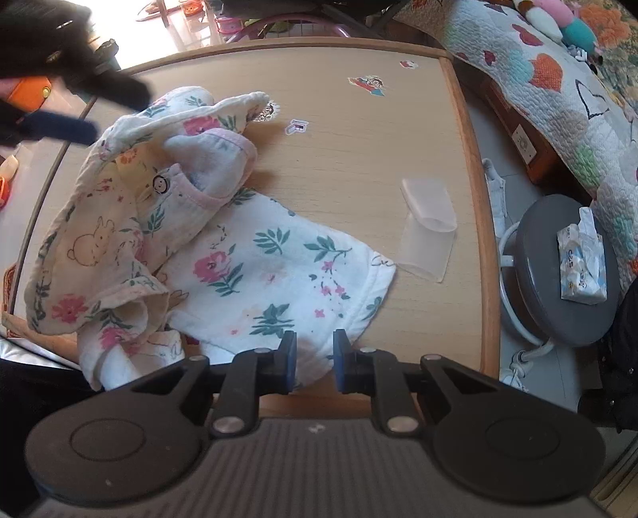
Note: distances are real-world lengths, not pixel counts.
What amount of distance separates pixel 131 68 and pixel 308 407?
1.586 feet

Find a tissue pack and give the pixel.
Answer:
(582, 259)

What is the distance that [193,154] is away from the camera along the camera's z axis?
17.3 centimetres

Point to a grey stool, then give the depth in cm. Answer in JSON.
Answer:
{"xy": [530, 246], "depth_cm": 41.6}

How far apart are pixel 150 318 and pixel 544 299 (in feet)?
1.765

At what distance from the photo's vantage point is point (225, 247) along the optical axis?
197 millimetres

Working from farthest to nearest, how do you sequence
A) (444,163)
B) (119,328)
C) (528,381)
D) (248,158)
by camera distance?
(528,381) → (444,163) → (248,158) → (119,328)

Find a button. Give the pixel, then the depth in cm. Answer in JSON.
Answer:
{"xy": [161, 183], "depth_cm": 17.6}

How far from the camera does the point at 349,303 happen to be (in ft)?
0.611

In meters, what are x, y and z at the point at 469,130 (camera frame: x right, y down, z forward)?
(0.145, -0.130, 0.230)

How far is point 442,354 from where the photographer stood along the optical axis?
0.176 m

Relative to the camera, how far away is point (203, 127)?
172mm

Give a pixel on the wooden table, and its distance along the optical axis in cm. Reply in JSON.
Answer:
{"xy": [358, 159], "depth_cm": 22.4}

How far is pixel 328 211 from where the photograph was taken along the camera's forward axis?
210mm

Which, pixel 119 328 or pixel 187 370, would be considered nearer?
pixel 187 370

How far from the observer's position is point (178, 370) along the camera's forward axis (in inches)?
3.15

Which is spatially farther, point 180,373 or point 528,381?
point 528,381

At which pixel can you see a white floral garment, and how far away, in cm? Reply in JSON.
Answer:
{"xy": [271, 255], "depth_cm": 19.5}

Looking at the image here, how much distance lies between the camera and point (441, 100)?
24.5 cm

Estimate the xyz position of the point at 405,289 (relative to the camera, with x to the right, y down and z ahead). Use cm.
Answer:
(6.0, 1.4, 19.0)

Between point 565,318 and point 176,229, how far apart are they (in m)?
0.573

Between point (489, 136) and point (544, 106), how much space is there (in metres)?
0.357
